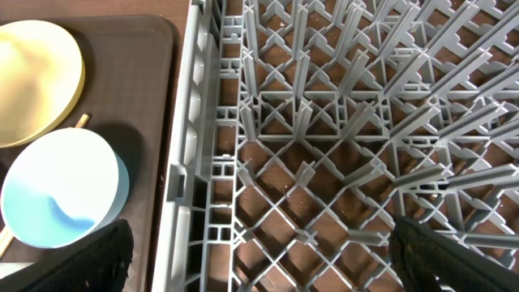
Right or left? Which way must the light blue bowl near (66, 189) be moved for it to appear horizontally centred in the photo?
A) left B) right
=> B
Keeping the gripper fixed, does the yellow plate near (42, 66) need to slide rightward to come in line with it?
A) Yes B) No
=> A
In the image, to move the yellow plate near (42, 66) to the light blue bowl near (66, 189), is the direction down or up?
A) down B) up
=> A
